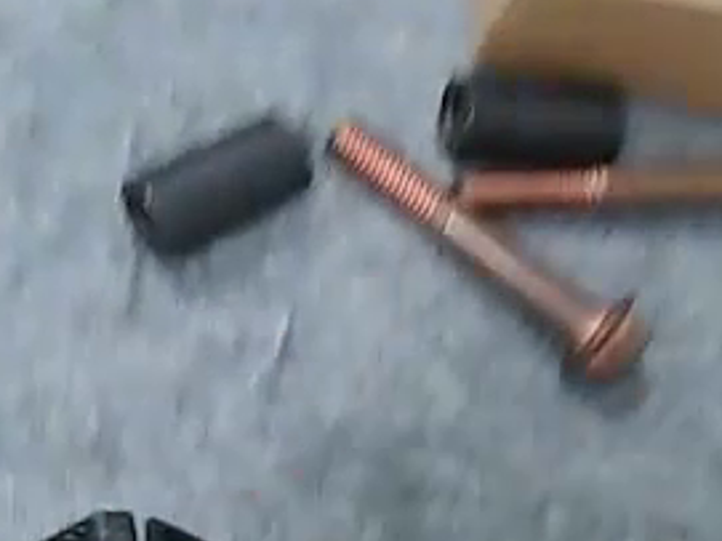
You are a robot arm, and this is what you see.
Query: How much distance separates the camera from the spot at pixel 227,217 (inches)? No need to be exact.
Result: 9 in.
Query: How far away from the viewer does the spot at pixel 166,241 sit (inches)? No need to be exact.
Result: 9 in.
Query: How much distance separates the camera from the spot at pixel 598,35 (inches)? No need to be exact.
Result: 10 in.
Query: Tell me how far into the scene the spot at pixel 89,43 sits, measured from the camera. In inches, please. No need to be exact.
Result: 10 in.
Query: I'm checking: the spot at pixel 217,33 further than 8 in from the camera? Answer yes or no.
Result: Yes.
